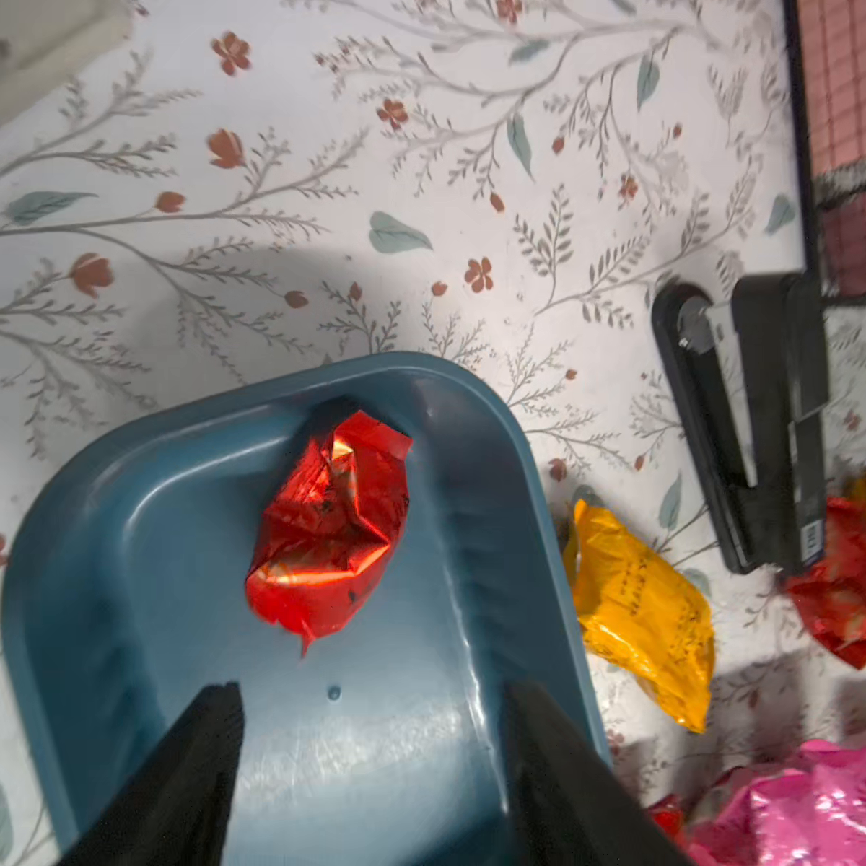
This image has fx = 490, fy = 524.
Gust hitting the black stapler on its centre-facing side: would it move left or right in the photo?
A. left
B. right
B
If the red sachet at <338, 509> were mistakenly moved to exactly where the orange-yellow foil sachet at <641, 611> is, would it shift to the right or left?
A. right
B. left
A
If the box drawn around the orange-yellow foil sachet at <641, 611> is expanded until it covers the red sachet at <338, 509> too, which vertical edge of the box stays where it was, the left or right one?
A. left
B. right
B
To spot the black stapler near the end of an edge-to-edge sweep of the photo, should the sweep begin at the right or left edge?
A. right
B. left
B
